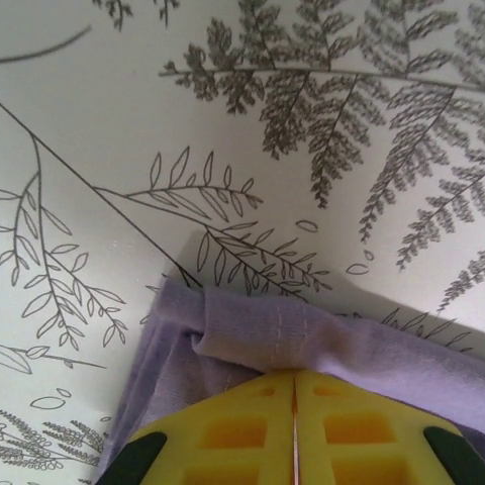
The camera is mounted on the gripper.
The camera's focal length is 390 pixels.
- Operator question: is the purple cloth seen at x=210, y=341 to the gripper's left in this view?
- Yes.
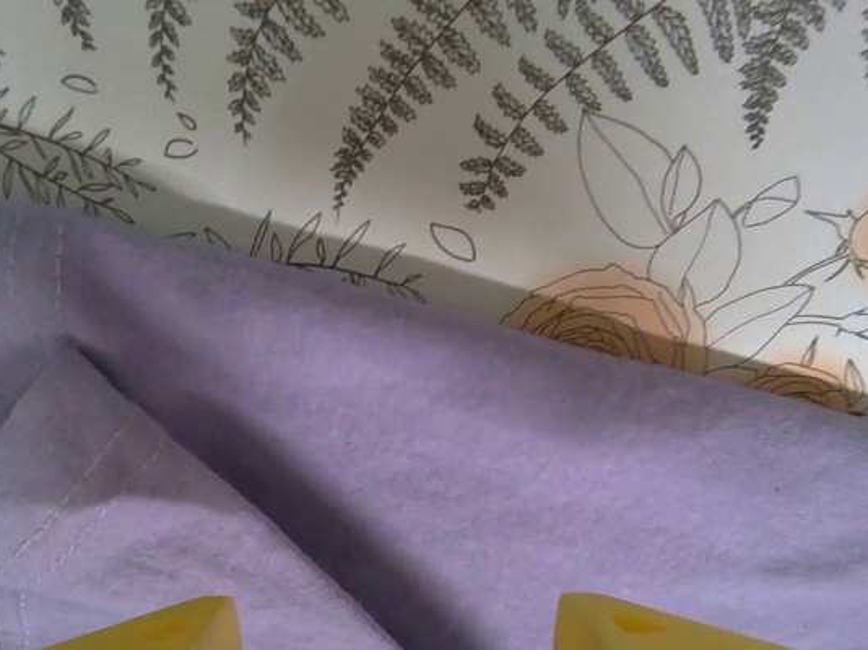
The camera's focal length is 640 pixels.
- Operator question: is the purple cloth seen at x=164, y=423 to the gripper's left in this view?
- Yes.
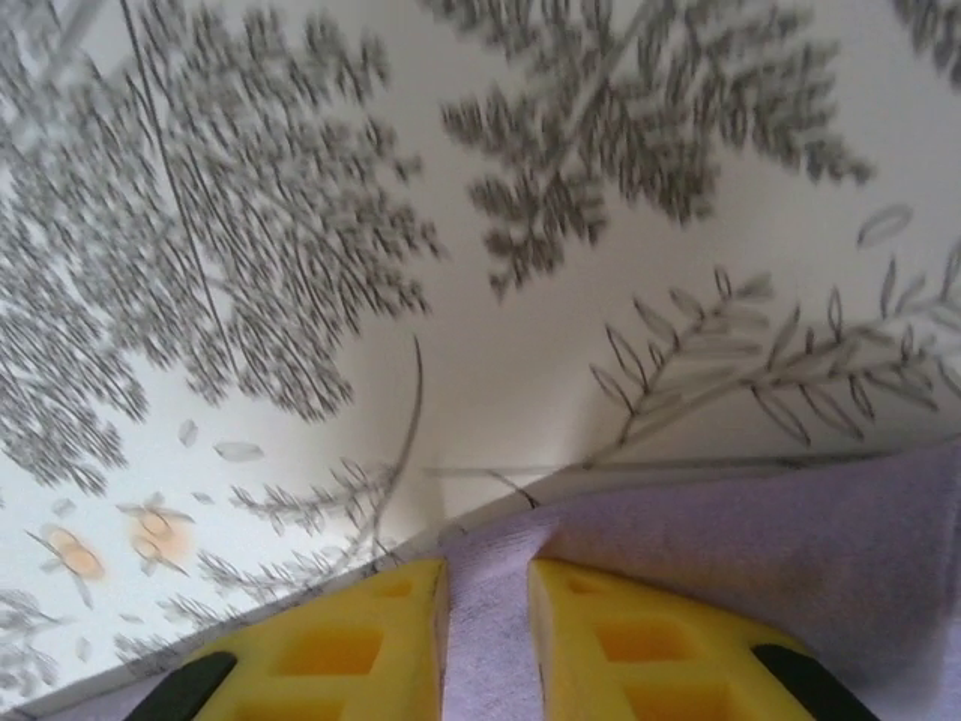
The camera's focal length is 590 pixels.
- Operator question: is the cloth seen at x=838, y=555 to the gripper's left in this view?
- No.
